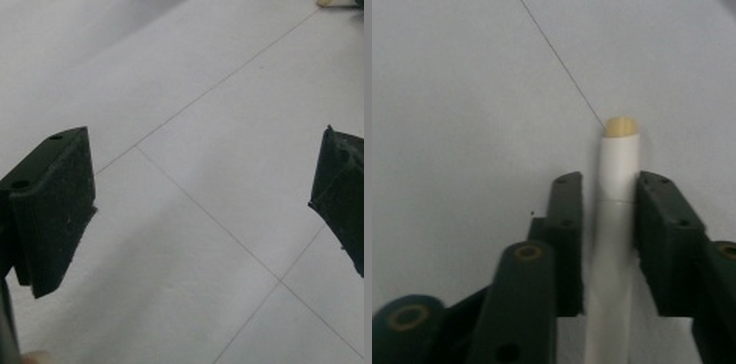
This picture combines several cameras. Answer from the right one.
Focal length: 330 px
Question: what's the real distance the spot at pixel column 533, row 185 to the slim white tube at column 616, row 188
Answer: That's roughly 1.4 inches.

Question: how about the slim white tube at column 616, row 188, is it farther than 1.6 inches from the camera
Answer yes or no.
Answer: Yes.

Question: Give the depth of the spot at pixel column 533, row 185 relative to the camera.
Answer: The depth is 4.5 inches.

Question: distance from camera to the spot at pixel column 501, row 278?
Answer: The depth is 2.5 inches.

Question: Given the spot at pixel column 454, row 337 and the spot at pixel column 568, row 80, return the one farther from the camera.
Answer: The farther one is the spot at pixel column 568, row 80.

